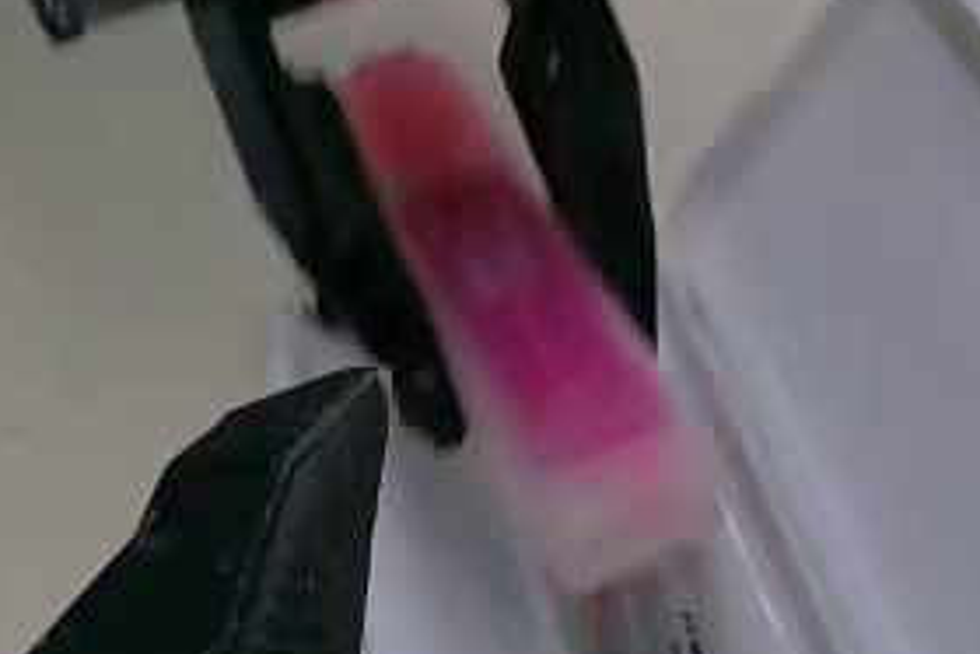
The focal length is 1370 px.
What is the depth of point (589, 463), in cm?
19.2
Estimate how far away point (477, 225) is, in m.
0.206
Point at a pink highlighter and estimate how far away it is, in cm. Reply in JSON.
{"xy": [582, 435], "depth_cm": 19.2}
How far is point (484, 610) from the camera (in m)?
0.253
